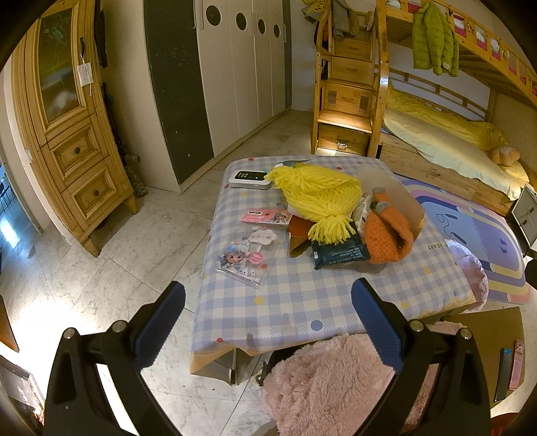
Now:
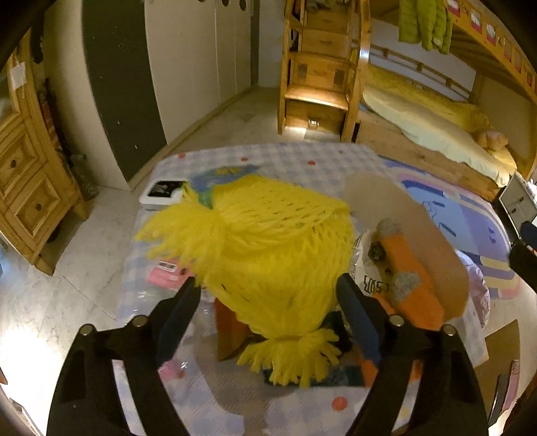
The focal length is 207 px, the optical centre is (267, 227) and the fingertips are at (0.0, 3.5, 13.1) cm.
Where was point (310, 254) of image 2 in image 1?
[338, 196]
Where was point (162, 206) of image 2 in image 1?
[246, 184]
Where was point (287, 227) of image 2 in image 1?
[328, 180]
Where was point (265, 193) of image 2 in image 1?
[317, 168]
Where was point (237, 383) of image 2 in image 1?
[298, 270]
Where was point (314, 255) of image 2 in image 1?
[340, 194]
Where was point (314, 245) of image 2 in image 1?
[340, 193]
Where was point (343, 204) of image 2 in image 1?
[355, 179]
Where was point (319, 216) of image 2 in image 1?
[342, 180]
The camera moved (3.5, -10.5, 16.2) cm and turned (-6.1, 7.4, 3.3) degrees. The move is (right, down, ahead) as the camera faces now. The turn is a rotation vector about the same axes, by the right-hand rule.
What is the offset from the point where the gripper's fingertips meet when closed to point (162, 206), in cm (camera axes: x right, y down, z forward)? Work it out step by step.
In image 1: (246, 184)
Lens distortion: too large to triangulate
Estimated depth ≈ 25.4 cm
Right of the camera ≈ -14.2 cm
Down from the camera ≈ -2.8 cm
Offset = (right, down, depth) − fingertips = (-14.2, -2.8, 25.4) − (0.0, 3.5, 13.1) = (-14.2, -6.3, 12.3) cm
Between the fingers? no
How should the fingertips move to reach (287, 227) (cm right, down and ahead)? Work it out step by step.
In image 1: (328, 180)
Lens distortion: small
With the camera's turn undone = (328, 180) rotated by (6.1, -7.4, -3.3) degrees = (298, 155)
Parallax in y = 155 − 227 = -72 px
Pixels from centre = 155 − 227 = -72 px
Depth = (focal length × move down − pixels from centre × move ahead) / parallax = (207 × (-10.5) − (-72) × 16.2) / (-72) = (-2173.5 − (-1166.4)) / (-72) = -1007.1 / (-72) = 14.0 cm
Right of the camera = (x − centre x) × depth / focal length = (287 − 267) × 14.0 / 207 = 1.4 cm
Down from the camera = (y − centre y) × depth / focal length = (227 − 227) × 14.0 / 207 = 0.0 cm
Offset = (right, down, depth) − fingertips = (1.4, 0.0, 14.0) − (0.0, 3.5, 13.1) = (1.4, -3.5, 0.9) cm
Between the fingers? no
